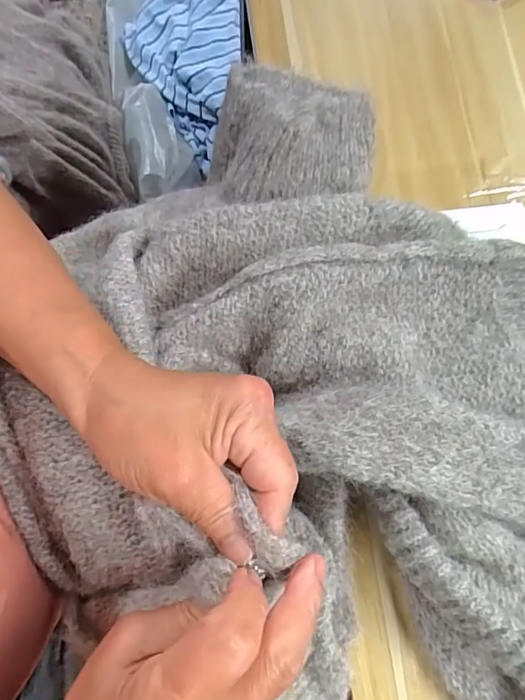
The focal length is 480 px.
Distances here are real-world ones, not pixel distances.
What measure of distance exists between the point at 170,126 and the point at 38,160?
397 millimetres

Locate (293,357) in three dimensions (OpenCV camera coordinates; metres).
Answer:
(0.018, 0.005, 0.286)

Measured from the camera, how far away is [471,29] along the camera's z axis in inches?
15.72

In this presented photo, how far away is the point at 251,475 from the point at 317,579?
0.166ft

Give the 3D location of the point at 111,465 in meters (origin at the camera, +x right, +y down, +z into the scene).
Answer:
(-0.061, 0.047, 0.188)

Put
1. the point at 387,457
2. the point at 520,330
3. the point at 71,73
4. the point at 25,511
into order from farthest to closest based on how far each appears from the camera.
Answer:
the point at 71,73 > the point at 520,330 > the point at 25,511 > the point at 387,457

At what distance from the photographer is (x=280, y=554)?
18.9cm

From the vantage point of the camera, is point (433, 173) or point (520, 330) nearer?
point (520, 330)

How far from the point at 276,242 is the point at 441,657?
0.852ft

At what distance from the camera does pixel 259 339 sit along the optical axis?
11.57 inches

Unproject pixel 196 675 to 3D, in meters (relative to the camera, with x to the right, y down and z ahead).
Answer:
(-0.022, 0.109, 0.151)

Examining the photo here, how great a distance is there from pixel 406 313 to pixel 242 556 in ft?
0.585

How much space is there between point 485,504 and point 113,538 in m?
0.187

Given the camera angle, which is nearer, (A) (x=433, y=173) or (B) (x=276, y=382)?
(B) (x=276, y=382)

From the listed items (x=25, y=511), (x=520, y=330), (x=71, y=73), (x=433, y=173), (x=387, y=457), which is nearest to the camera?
(x=387, y=457)

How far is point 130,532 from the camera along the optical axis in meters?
0.230

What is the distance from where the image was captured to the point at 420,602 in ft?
0.890

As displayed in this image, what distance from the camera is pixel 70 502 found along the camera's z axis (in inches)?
9.17

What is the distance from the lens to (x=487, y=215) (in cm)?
35.9

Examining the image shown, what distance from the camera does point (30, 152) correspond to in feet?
2.545

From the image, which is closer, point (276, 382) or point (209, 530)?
point (209, 530)

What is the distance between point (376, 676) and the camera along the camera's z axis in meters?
0.272

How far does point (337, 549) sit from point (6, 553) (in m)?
0.186
